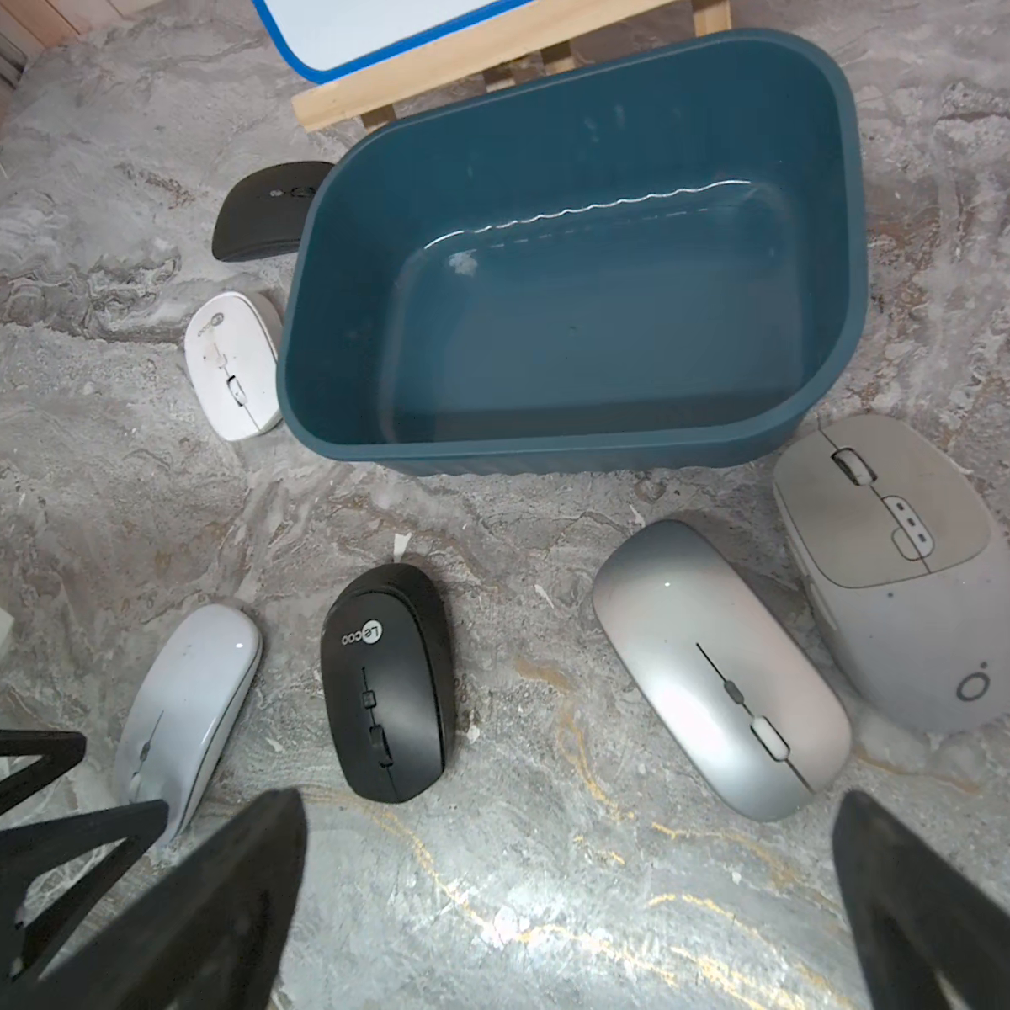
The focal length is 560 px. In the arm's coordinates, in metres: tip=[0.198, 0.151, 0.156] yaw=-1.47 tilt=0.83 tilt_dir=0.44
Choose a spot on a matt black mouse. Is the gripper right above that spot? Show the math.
Matt black mouse: at (387, 683)
Where the gripper would land: (687, 748)
Offset right in the image ~ -0.129 m
Offset up in the image ~ 0.020 m
Image right, in the arm's axes = (cos(yaw), sin(yaw)) = (cos(-1.47), sin(-1.47)) = (0.101, -0.995)
Image up, in the arm's axes = (-sin(yaw), cos(yaw)) = (0.995, 0.101)
Move = offset right * image right + offset up * image up = -0.129 * (0.101, -0.995) + 0.020 * (0.995, 0.101) = (0.007, 0.130) m
Goal = tip + move = (0.198, 0.151) + (0.007, 0.130) = (0.205, 0.281) m
Length of the move = sqrt(0.007**2 + 0.130**2) = 0.130 m
Lined up (within 0.02 m)? 0.130 >= 0.02, so no
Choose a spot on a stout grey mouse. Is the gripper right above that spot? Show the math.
Stout grey mouse: at (905, 570)
Where the gripper would land: (687, 748)
Offset right in the image ~ 0.077 m
Offset up in the image ~ 0.056 m
Image right, in the arm's axes = (cos(yaw), sin(yaw)) = (cos(-1.47), sin(-1.47)) = (0.101, -0.995)
Image up, in the arm's axes = (-sin(yaw), cos(yaw)) = (0.995, 0.101)
Move = offset right * image right + offset up * image up = 0.077 * (0.101, -0.995) + 0.056 * (0.995, 0.101) = (0.063, -0.071) m
Goal = tip + move = (0.198, 0.151) + (0.063, -0.071) = (0.261, 0.080) m
Length of the move = sqrt(0.063**2 + (-0.071)**2) = 0.095 m
Lined up (within 0.02 m)? 0.095 >= 0.02, so no
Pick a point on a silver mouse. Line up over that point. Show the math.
Silver mouse: at (720, 675)
Where the gripper would land: (687, 748)
Offset right in the image ~ 0.013 m
Offset up in the image ~ 0.024 m
Image right, in the arm's axes = (cos(yaw), sin(yaw)) = (cos(-1.47), sin(-1.47)) = (0.101, -0.995)
Image up, in the arm's axes = (-sin(yaw), cos(yaw)) = (0.995, 0.101)
Move = offset right * image right + offset up * image up = 0.013 * (0.101, -0.995) + 0.024 * (0.995, 0.101) = (0.025, -0.011) m
Goal = tip + move = (0.198, 0.151) + (0.025, -0.011) = (0.223, 0.140) m
Length of the move = sqrt(0.025**2 + (-0.011)**2) = 0.027 m
Lined up before the move (within 0.02 m)? 0.027 >= 0.02, so no
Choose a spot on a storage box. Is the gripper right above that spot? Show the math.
Storage box: at (543, 456)
Where the gripper would land: (687, 748)
Offset right in the image ~ -0.047 m
Offset up in the image ~ 0.102 m
Image right, in the arm's axes = (cos(yaw), sin(yaw)) = (cos(-1.47), sin(-1.47)) = (0.101, -0.995)
Image up, in the arm's axes = (-sin(yaw), cos(yaw)) = (0.995, 0.101)
Move = offset right * image right + offset up * image up = -0.047 * (0.101, -0.995) + 0.102 * (0.995, 0.101) = (0.097, 0.057) m
Goal = tip + move = (0.198, 0.151) + (0.097, 0.057) = (0.295, 0.208) m
Length of the move = sqrt(0.097**2 + 0.057**2) = 0.113 m
Lined up (within 0.02 m)? 0.113 >= 0.02, so no
